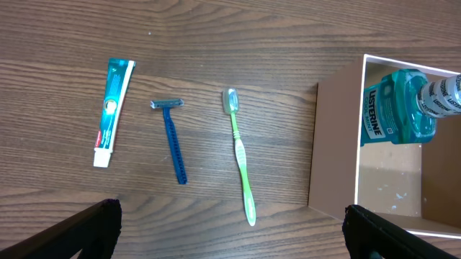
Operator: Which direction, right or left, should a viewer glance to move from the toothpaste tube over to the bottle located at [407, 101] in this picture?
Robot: right
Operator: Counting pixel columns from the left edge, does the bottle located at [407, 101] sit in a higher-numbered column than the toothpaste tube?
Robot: yes
